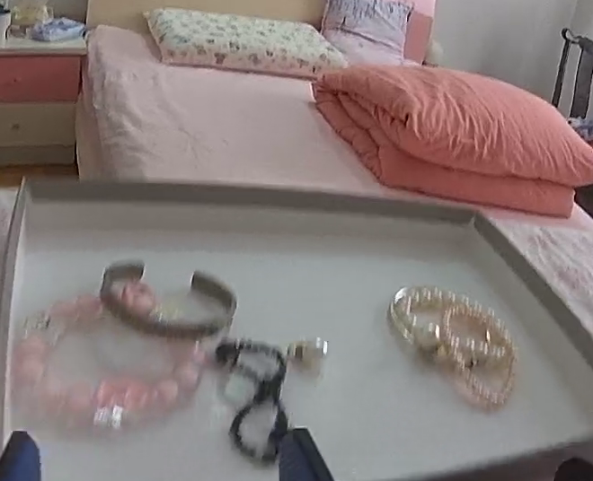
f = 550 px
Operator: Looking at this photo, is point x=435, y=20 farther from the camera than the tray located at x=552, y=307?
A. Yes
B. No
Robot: A
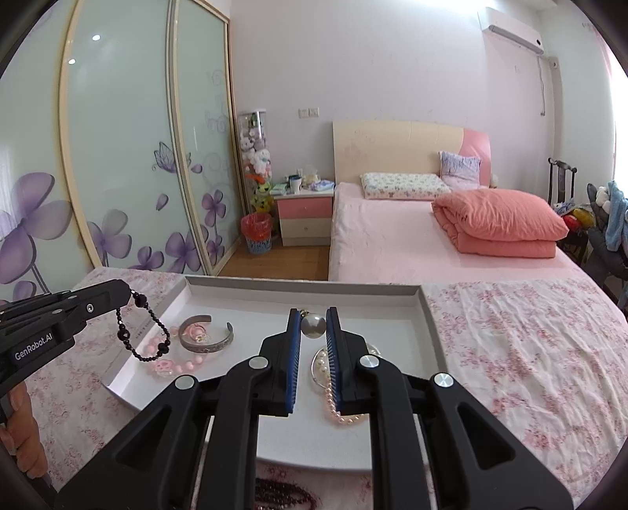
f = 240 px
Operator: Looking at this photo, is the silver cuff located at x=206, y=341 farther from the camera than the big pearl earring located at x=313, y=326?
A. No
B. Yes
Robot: B
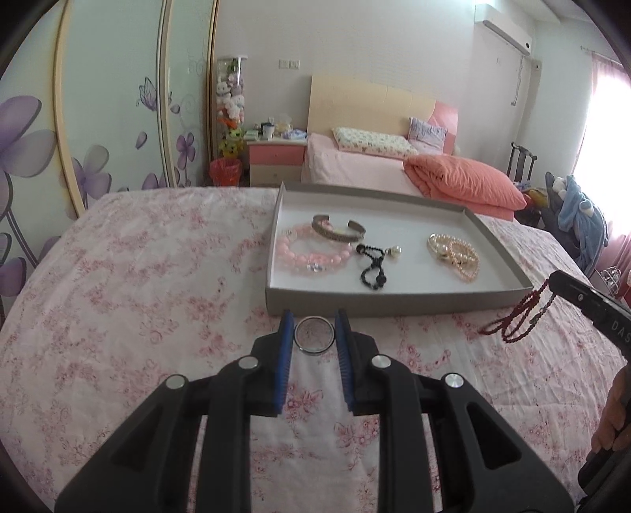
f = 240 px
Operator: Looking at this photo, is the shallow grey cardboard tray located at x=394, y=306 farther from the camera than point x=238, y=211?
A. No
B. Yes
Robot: A
